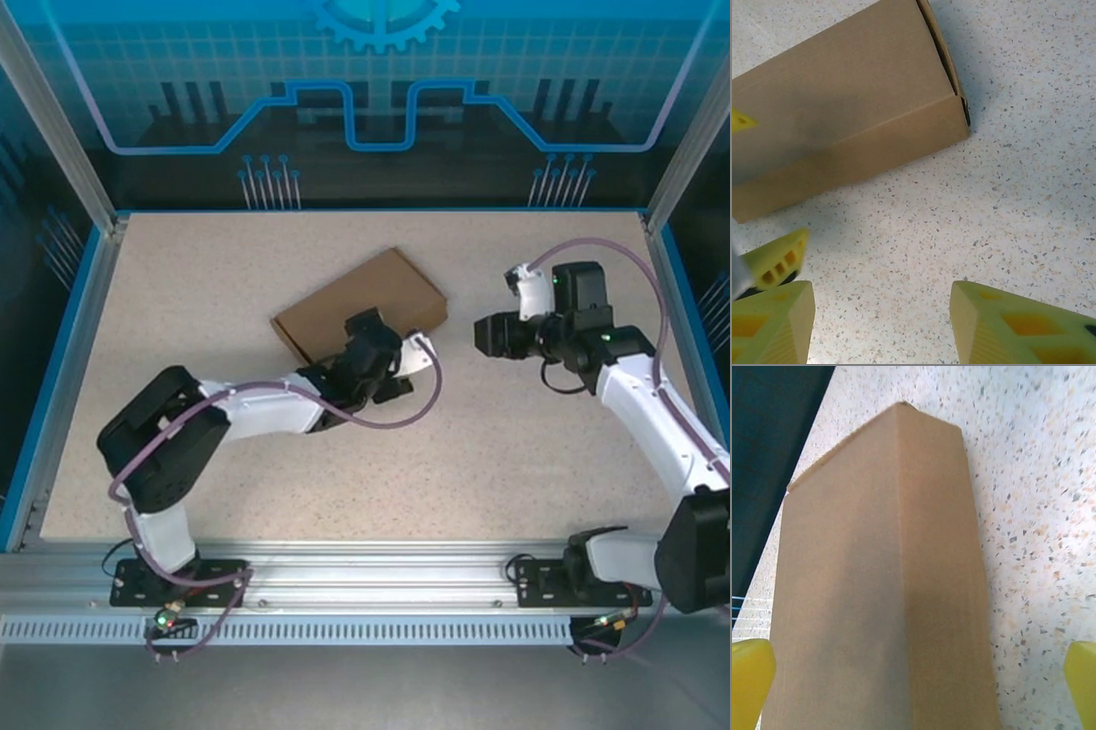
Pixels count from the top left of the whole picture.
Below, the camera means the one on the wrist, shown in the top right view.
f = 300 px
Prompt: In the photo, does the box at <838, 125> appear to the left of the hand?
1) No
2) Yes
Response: 2

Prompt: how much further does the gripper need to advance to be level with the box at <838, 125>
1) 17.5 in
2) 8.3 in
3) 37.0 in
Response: 2

